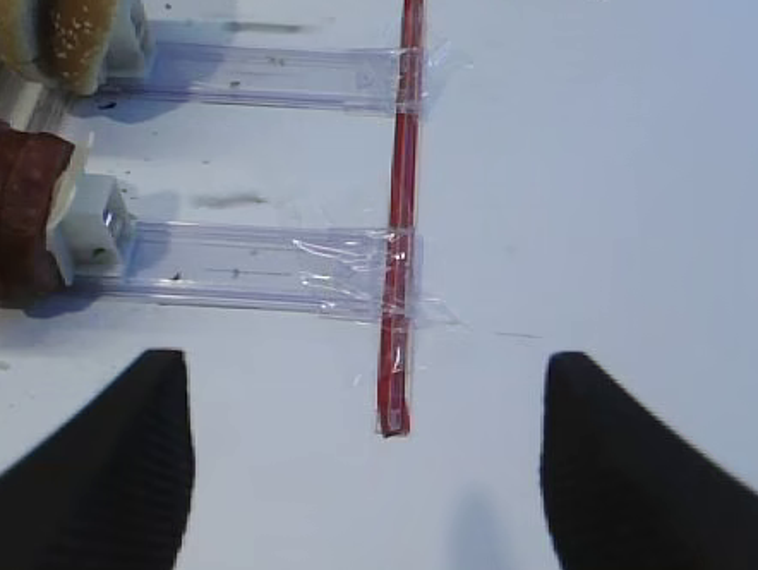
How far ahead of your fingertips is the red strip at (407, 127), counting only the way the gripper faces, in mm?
Approx. 270 mm.

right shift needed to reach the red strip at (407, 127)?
Yes.

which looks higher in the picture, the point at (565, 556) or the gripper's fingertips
The gripper's fingertips.

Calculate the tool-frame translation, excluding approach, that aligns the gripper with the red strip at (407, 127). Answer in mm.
20 mm to the right and 44 mm down.

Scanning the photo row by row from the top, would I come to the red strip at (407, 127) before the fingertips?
Yes.

